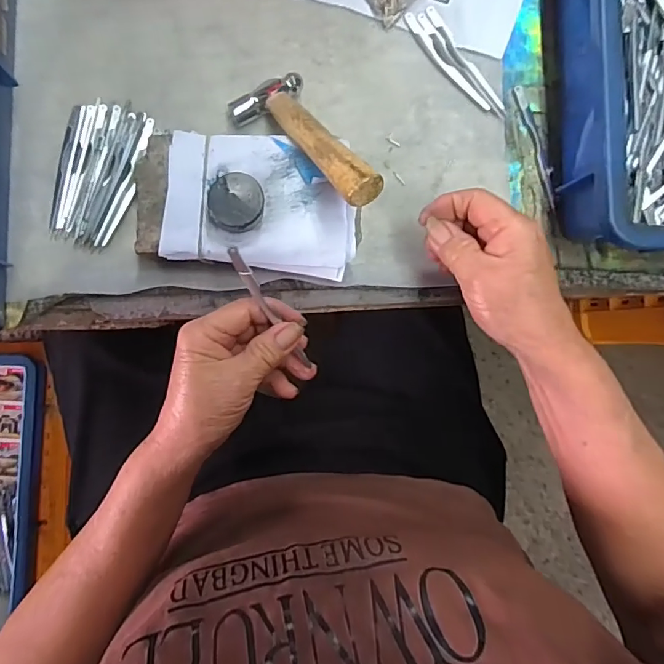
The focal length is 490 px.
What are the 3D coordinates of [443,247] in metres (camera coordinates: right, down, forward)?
(0.068, -0.058, 0.330)

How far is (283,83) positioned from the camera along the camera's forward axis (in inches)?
14.17

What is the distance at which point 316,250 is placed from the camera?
0.348 metres

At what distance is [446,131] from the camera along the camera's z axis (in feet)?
1.329

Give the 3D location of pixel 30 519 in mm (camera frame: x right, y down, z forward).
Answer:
(-360, 218, 548)

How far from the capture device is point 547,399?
335 millimetres

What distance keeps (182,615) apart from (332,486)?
0.140 m

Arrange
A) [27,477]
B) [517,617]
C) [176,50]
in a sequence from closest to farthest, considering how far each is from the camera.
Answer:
[517,617] → [176,50] → [27,477]

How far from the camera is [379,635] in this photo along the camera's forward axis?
250 millimetres

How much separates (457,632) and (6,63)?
45.9cm

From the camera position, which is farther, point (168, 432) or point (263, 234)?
point (263, 234)

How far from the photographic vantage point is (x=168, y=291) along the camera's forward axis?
36.4 cm

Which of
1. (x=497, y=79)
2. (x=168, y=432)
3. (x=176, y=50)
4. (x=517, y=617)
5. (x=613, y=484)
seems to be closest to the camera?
(x=517, y=617)

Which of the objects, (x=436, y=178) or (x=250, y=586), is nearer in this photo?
(x=250, y=586)

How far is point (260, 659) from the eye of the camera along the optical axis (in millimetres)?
238

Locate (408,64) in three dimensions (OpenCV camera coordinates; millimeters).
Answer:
(59, -222, 397)

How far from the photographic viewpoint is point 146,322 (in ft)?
1.280

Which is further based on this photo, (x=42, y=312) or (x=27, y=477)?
(x=27, y=477)

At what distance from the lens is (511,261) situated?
0.999ft

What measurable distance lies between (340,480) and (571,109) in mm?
337

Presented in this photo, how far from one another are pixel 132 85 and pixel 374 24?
0.205 m

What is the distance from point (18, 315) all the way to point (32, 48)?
0.720 feet

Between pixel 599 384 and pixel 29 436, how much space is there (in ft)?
1.839
